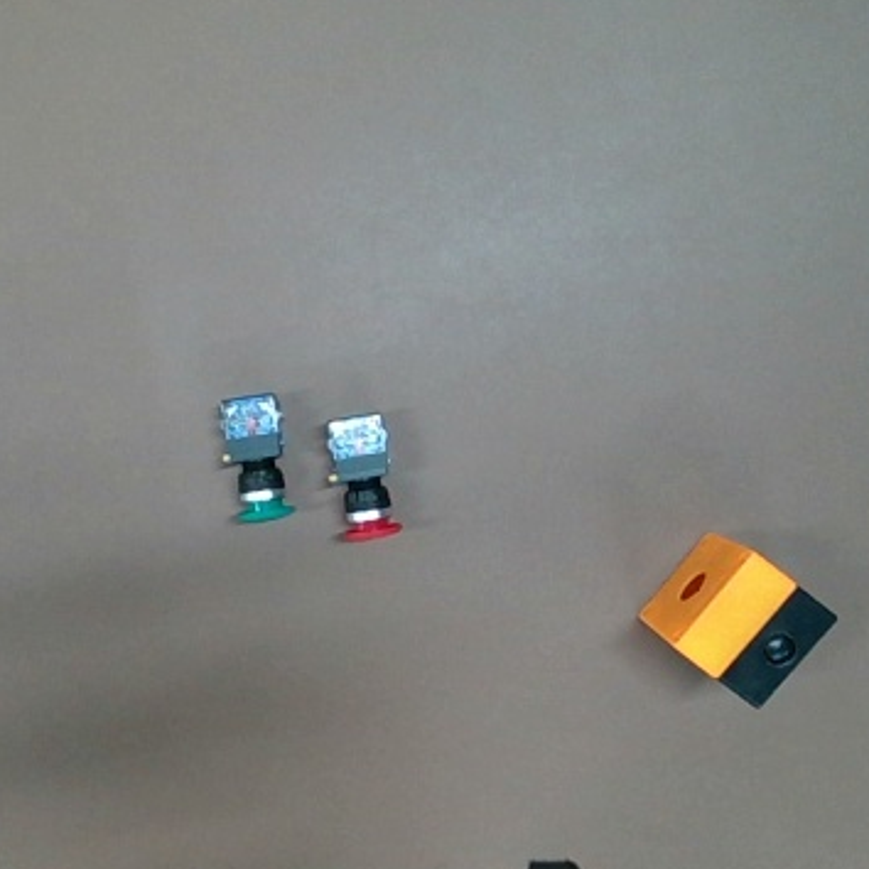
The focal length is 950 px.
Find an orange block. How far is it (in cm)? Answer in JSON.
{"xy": [718, 600], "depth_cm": 54.2}
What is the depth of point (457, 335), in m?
0.599
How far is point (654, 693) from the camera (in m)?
0.632
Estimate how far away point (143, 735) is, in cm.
65.3
